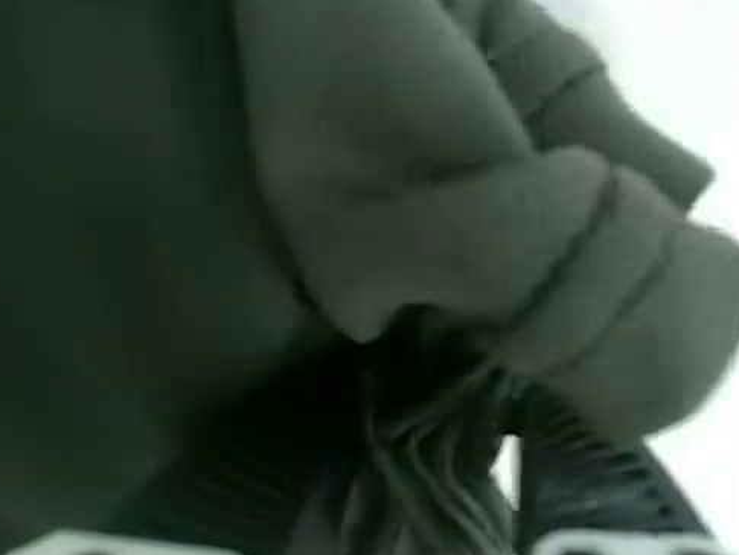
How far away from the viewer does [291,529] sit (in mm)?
87

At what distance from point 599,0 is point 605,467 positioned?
0.219ft

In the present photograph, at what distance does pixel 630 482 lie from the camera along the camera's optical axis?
0.294ft

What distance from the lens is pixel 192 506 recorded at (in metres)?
0.090

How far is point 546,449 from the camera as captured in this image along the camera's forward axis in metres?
0.097

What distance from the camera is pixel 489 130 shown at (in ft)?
0.273

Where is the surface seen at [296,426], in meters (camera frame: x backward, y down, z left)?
(-0.107, 0.023, 0.011)

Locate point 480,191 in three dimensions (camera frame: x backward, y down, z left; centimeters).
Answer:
(-8.4, -1.1, -1.4)

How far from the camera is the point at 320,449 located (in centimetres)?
10.2

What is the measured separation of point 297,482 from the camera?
0.095 meters

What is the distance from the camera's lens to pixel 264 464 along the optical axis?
0.099 m

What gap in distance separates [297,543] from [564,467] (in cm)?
3.7

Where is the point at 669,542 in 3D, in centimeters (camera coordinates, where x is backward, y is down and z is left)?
(-7.7, 3.0, -3.4)

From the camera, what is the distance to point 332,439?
10.4 cm
